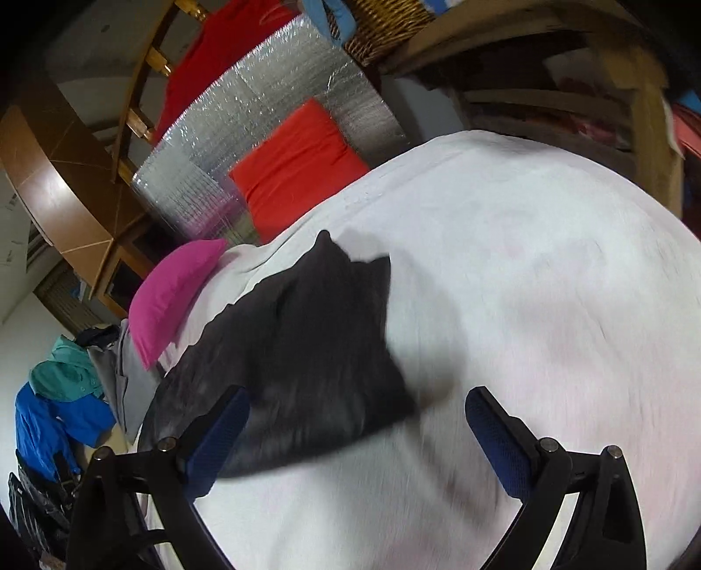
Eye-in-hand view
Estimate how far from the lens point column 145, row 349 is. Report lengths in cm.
roughly 52.4 cm
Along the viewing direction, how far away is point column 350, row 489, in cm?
roughly 15.7 cm
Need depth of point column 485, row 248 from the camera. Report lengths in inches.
roughly 8.9 in
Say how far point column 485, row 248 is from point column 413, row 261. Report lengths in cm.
roughly 7.7 cm
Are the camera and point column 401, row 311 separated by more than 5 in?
yes
